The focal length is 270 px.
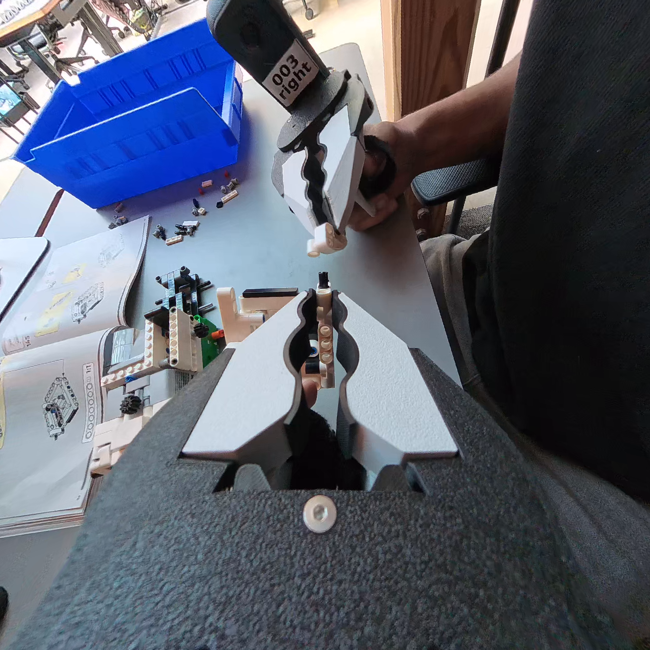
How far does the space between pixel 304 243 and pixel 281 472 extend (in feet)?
0.781

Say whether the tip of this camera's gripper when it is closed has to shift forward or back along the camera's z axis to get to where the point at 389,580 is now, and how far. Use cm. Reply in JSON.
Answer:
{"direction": "back", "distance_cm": 11.0}

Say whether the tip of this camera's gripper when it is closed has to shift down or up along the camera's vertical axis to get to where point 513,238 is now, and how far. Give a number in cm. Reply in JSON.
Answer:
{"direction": "up", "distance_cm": 6.2}

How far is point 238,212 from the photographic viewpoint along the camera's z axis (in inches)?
14.33

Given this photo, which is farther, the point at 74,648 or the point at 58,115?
the point at 58,115

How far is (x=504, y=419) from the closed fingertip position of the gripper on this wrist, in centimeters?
30.9

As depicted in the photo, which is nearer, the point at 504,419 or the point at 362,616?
the point at 362,616

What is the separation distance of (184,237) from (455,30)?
2.373 ft

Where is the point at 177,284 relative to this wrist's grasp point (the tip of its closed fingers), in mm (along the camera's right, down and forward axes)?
(-170, -32, 161)

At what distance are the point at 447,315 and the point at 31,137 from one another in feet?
2.139

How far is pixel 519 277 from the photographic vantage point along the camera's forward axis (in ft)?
0.814

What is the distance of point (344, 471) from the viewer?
17.6cm

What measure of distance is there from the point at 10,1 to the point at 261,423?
12.523 feet

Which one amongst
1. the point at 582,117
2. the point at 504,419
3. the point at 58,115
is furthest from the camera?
the point at 58,115

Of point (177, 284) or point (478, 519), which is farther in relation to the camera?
point (177, 284)

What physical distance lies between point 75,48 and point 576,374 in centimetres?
540.7

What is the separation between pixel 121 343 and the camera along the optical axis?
9.28 inches

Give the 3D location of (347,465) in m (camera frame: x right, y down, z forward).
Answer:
(0.015, 0.092, 0.178)

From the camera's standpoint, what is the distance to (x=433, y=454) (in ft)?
0.210

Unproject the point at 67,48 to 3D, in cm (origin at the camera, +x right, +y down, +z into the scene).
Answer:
(-300.3, -323.3, 318.5)

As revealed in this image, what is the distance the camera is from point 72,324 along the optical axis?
1.078 ft

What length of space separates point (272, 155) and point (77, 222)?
34.9cm

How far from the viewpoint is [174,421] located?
0.233 ft

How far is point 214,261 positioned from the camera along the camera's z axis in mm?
336

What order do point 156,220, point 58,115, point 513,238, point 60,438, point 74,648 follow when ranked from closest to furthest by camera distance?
point 74,648 → point 513,238 → point 60,438 → point 156,220 → point 58,115

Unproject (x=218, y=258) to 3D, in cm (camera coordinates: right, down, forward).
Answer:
(-13.2, -8.3, 33.8)

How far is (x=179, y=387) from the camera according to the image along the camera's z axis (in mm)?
208
